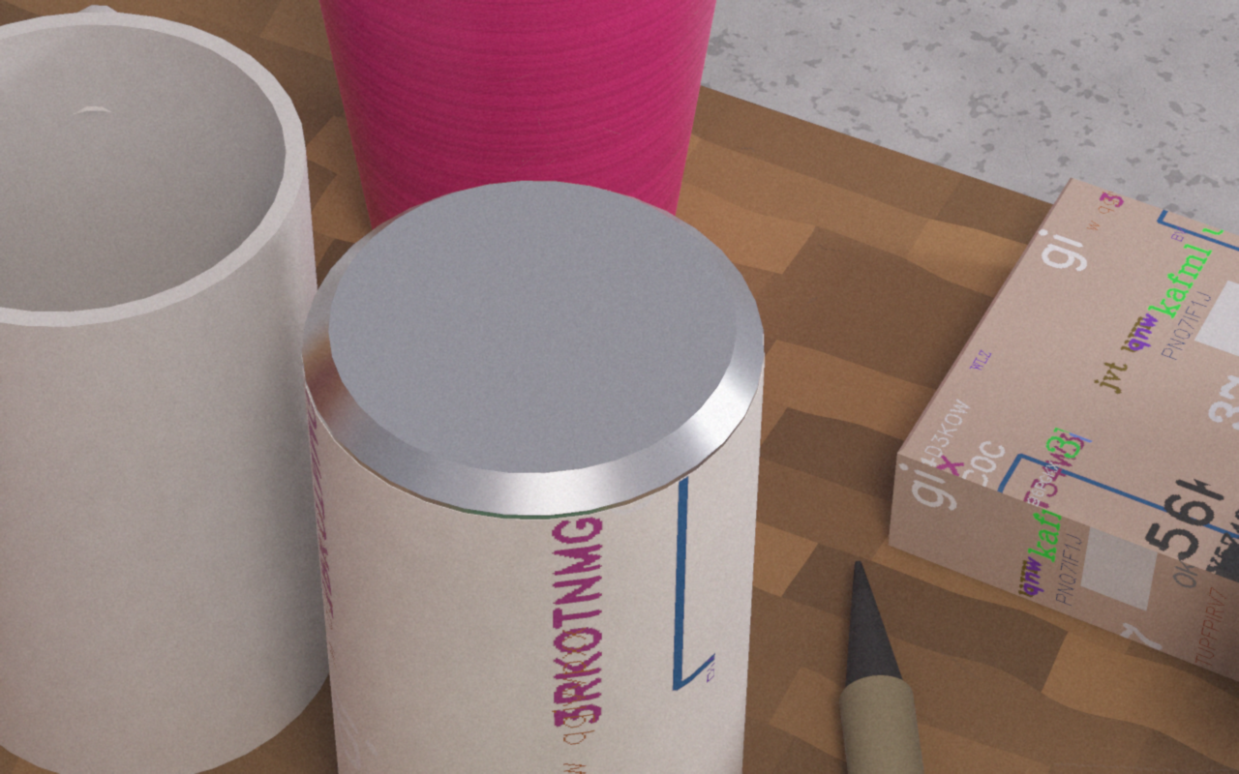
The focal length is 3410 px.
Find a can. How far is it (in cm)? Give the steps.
Location: (535, 487)
Endpoints: (313, 477), (757, 477)
Apparent span = 757 - 313 = 444 px
Actual span ≈ 6.4 cm
Depth = focal length × actual span / apparent span = 3410 × 6.4 / 444 = 49.2 cm
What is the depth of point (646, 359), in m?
0.480
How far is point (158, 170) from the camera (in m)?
0.566
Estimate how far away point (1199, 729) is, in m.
0.589
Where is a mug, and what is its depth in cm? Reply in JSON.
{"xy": [152, 400], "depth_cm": 51.4}
